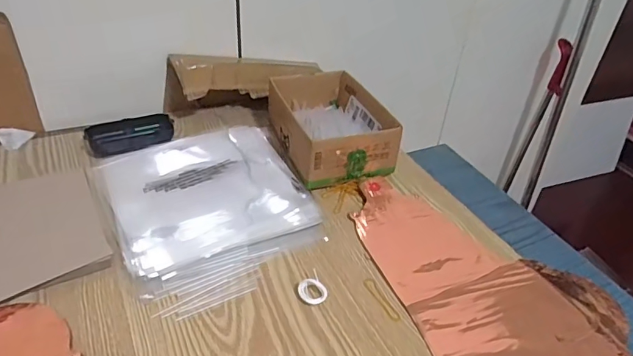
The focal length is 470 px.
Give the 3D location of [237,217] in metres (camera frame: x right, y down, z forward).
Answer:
(-0.088, 0.045, 0.523)

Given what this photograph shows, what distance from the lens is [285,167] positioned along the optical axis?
0.601 m

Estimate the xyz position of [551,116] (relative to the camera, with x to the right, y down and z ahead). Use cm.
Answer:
(55.7, -14.7, 110.5)

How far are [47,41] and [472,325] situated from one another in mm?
665

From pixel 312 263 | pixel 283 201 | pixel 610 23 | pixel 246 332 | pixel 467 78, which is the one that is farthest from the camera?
pixel 467 78

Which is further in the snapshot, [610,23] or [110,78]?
[610,23]

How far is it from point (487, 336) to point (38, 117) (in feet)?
2.081

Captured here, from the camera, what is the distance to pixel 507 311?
0.443 meters

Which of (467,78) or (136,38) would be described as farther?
(467,78)

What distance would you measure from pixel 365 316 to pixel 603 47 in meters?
1.079

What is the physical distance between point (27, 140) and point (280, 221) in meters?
0.382

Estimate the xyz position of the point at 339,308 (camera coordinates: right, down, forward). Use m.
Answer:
(0.023, 0.126, 0.447)

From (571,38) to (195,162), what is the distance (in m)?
0.866

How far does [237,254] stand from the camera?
0.490m

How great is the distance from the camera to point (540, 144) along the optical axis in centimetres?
115.4

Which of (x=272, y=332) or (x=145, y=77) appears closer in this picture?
(x=272, y=332)

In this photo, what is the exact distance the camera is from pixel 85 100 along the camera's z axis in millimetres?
712

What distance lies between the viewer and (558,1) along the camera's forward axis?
1017mm

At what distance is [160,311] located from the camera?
1.418ft

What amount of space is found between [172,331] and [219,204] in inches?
6.41

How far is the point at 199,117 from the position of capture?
0.721 m

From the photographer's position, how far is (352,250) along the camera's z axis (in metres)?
0.509

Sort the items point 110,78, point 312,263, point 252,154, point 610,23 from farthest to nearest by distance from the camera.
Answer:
point 610,23
point 110,78
point 252,154
point 312,263
